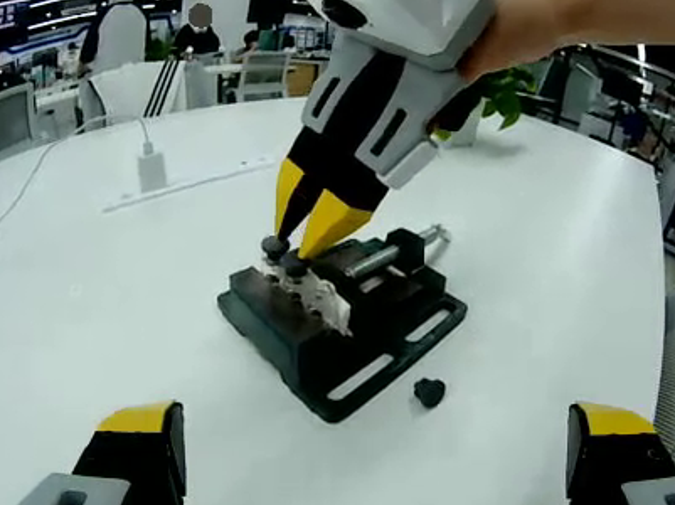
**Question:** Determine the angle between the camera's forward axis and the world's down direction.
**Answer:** Approximately 58 degrees.

